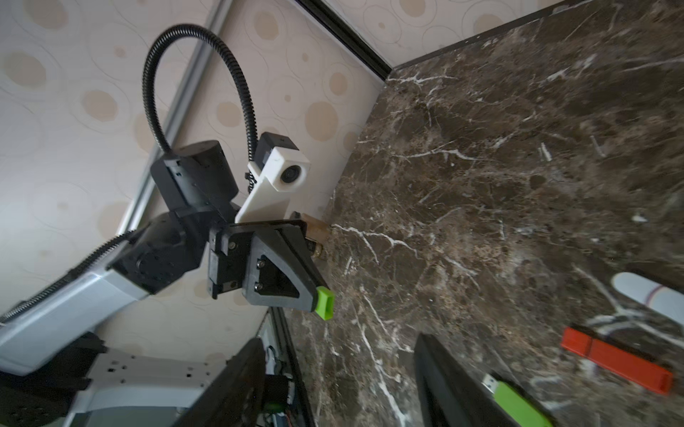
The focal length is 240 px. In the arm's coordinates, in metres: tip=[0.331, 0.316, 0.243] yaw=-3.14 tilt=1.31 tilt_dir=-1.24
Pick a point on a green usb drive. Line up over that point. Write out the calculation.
Green usb drive: at (523, 412)
Spot straight below the gripper: (549, 392)
Gap right in the picture ≈ -0.023 m
Gap up in the picture ≈ -0.013 m
Picture right, in the arm's axes = (cos(yaw), sin(yaw)) = (cos(-3.14), sin(-3.14)) = (-1.000, -0.002)
Picture up, in the arm's axes = (-sin(yaw), cos(yaw)) = (0.002, -1.000)
Move = gap right × picture right + gap up × picture up = -0.023 × (-1.000, -0.002) + (-0.013) × (0.002, -1.000) = (0.023, 0.013) m
Target = tip + move = (0.331, 0.316) + (0.023, 0.013) = (0.354, 0.329) m
Length of the move = √(0.023² + 0.013²) = 0.026 m
Lined up before moving (within 0.02 m)? 0.026 ≥ 0.02, so no
